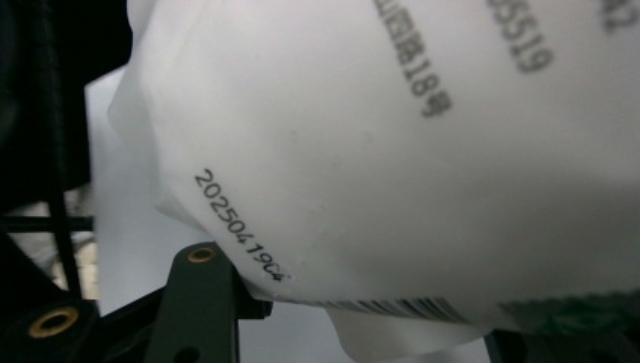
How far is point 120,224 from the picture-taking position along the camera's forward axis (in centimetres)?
18.6

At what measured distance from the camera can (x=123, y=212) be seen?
0.191m

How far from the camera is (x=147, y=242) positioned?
0.565ft

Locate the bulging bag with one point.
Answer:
(393, 165)

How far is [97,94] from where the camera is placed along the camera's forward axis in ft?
0.949

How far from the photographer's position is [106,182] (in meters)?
0.212
